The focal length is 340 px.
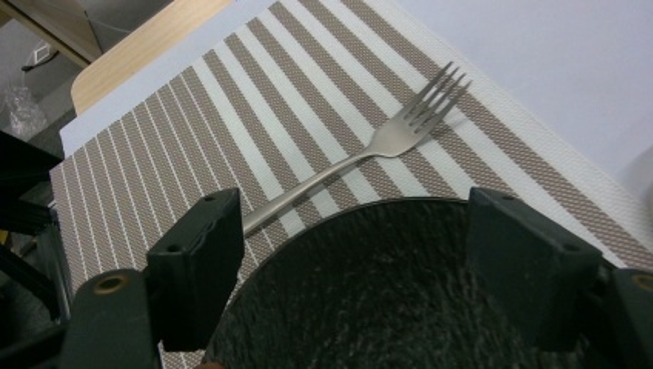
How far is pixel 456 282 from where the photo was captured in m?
0.158

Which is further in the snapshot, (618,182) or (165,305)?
(618,182)

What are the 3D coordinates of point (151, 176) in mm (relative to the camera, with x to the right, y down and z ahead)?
(-134, -7, 256)

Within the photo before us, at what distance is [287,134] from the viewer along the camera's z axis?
0.234 meters

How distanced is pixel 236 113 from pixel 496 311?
21.1 cm

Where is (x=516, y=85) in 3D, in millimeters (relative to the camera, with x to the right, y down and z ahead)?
(113, -59, 198)

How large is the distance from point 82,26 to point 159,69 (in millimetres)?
1268

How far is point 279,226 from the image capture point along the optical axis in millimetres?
209

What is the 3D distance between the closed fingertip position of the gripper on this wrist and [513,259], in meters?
0.051

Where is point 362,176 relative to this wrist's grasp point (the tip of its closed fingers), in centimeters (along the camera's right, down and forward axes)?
(1.3, -1.3, 9.2)

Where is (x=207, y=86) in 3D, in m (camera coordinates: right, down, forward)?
(-0.098, -0.081, 0.274)

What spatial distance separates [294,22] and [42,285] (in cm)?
29.0

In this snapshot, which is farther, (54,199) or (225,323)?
(54,199)

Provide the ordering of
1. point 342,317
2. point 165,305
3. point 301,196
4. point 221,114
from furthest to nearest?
point 221,114, point 301,196, point 342,317, point 165,305

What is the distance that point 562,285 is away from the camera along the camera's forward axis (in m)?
0.065

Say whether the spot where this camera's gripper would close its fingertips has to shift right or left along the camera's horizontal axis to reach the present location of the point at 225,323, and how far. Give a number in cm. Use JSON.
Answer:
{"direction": "left", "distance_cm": 6.2}

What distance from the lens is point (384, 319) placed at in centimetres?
16.1

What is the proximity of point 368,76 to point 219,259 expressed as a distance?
18.7cm

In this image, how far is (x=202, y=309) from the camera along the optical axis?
70mm

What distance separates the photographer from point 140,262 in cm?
23.0

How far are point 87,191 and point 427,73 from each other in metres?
0.279

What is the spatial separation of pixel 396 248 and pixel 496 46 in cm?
14.7

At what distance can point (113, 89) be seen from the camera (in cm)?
34.4

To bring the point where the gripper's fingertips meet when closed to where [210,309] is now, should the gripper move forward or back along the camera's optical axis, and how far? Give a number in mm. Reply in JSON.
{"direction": "back", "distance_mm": 39}

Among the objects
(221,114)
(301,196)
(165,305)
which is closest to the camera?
(165,305)

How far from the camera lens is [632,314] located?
54mm

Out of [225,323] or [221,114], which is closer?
[225,323]
